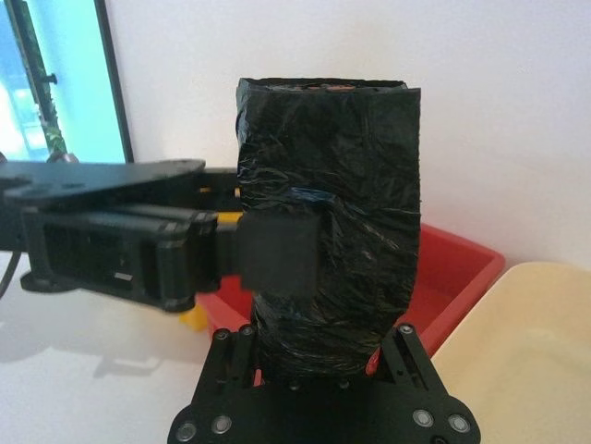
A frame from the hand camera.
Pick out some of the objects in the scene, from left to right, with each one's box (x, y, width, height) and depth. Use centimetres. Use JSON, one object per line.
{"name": "yellow object", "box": [179, 302, 29, 29], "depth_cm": 33.7}
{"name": "red plastic bin", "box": [198, 224, 307, 132], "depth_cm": 37.3}
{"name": "yellow object", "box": [433, 263, 158, 181], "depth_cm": 31.6}

